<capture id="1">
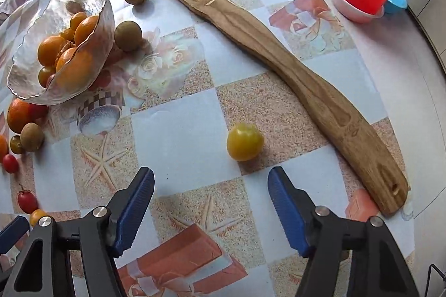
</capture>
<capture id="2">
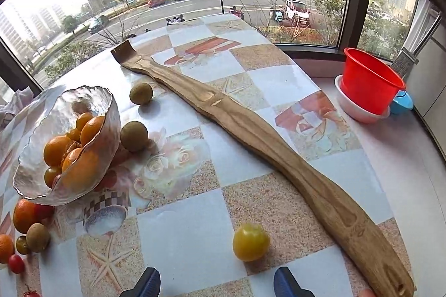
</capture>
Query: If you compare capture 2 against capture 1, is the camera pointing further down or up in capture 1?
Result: down
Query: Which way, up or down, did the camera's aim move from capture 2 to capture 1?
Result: down
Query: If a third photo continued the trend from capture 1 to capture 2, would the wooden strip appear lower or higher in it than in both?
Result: lower
